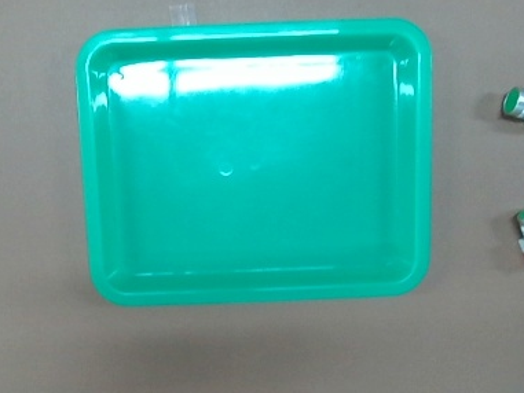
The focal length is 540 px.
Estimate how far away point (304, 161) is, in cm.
54.6
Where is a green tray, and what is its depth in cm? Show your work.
Position in the image: (253, 176)
Edges: (82, 164), (431, 151)
Apparent size = √((431 - 82)² + (164 - 151)²) = 349 px
Physical size ≈ 34.3 cm
Depth = focal length · physical size / apparent size = 540 · 34.3 / 349 = 53.1 cm
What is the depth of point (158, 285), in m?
0.555
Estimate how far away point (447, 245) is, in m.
0.559
